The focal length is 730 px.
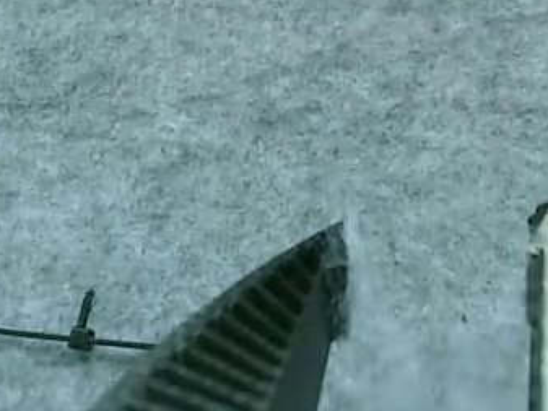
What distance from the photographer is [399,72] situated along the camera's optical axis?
0.184 meters

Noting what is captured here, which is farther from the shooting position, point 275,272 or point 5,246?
point 5,246

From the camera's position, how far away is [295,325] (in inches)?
4.24

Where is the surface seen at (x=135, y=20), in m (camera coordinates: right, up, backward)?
(-0.039, 0.053, -0.211)

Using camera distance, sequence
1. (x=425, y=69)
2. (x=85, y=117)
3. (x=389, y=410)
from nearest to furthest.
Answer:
(x=389, y=410)
(x=425, y=69)
(x=85, y=117)

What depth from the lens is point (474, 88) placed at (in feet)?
0.581

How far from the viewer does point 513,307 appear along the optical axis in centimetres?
16.0

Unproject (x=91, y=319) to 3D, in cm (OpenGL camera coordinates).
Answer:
(-4.3, -2.7, -18.7)

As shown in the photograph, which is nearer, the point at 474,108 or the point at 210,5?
the point at 474,108

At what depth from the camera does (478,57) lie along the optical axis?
0.588 feet

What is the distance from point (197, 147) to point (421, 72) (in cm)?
6.1

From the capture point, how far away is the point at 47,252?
0.641ft

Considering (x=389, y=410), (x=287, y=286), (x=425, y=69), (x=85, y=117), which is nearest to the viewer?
(x=287, y=286)

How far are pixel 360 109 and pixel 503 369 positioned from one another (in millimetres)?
71

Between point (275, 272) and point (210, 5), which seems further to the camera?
point (210, 5)

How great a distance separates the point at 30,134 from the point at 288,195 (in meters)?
0.076

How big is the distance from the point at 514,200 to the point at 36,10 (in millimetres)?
147

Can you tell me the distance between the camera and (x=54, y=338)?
185mm

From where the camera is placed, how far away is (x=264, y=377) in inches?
3.85

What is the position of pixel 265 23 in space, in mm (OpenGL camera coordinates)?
(-2, 50, -199)

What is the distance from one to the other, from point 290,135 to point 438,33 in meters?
0.047

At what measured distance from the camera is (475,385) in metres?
0.157

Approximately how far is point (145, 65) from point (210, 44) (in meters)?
0.019
